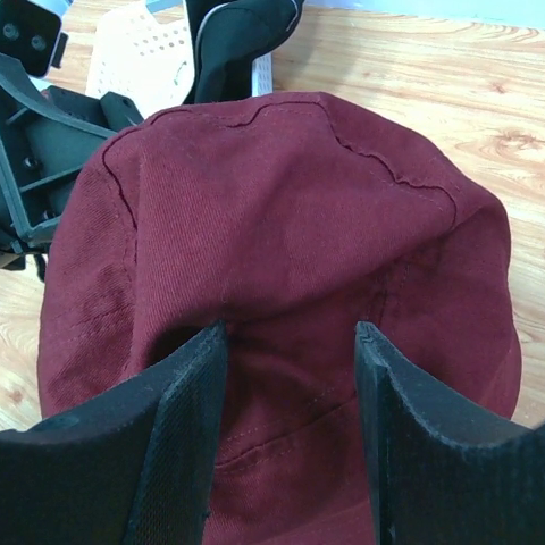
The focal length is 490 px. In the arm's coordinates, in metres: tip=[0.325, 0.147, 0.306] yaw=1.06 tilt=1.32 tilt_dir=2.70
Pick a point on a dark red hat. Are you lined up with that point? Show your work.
Dark red hat: at (271, 212)
Where the gripper would land if lowered straight down: (295, 336)
Offset right in the image ≈ -0.001 m
Offset up in the image ≈ 0.030 m
Image right, in the arm's axes = (cos(yaw), sin(yaw)) = (cos(1.06), sin(1.06)) = (0.489, 0.872)
Image up, in the arm's axes = (-sin(yaw), cos(yaw)) = (-0.872, 0.489)
Move = offset right × image right + offset up × image up = -0.001 × (0.489, 0.872) + 0.030 × (-0.872, 0.489) = (-0.027, 0.014) m
New position = tip + move = (0.325, 0.147) + (-0.027, 0.014) = (0.298, 0.161) m
Distance to move = √((-0.027)² + 0.014²) = 0.030 m
Lined up (within 0.02 m)? 0.030 ≥ 0.02, so no
